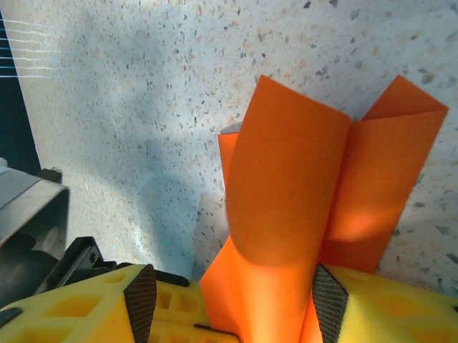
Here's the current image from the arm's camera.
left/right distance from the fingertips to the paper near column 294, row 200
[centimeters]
Approximately 1.7 centimeters to the right.
